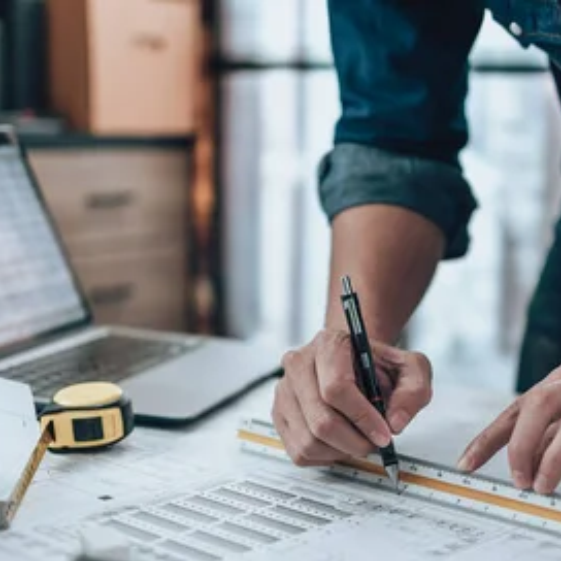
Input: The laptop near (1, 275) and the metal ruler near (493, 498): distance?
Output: ~0.57 m
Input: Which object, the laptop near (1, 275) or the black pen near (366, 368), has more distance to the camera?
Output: the laptop
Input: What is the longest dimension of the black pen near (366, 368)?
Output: ~0.15 m
